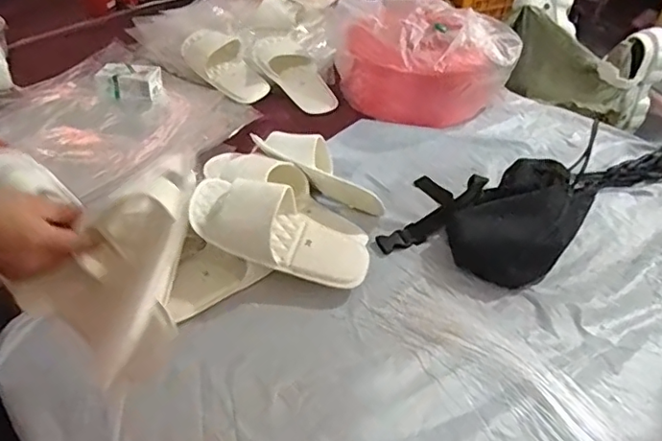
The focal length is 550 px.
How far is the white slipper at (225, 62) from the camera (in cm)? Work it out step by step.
Edge pixels: (199, 29), (249, 104)
Actual span across the line of sight ≈ 17.9 cm
Span in pixels = √((249 - 199)² + (104 - 29)²) = 90 px
Distance from the camera = focal length × actual span / span in pixels = 550 × 17.9 / 90 = 109.4 cm
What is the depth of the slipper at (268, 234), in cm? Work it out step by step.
Edge pixels: (191, 197), (369, 263)
Actual span across the line of sight ≈ 23.9 cm
Span in pixels = √((369 - 191)² + (263 - 197)²) = 190 px
Distance from the camera = focal length × actual span / span in pixels = 550 × 23.9 / 190 = 69.2 cm
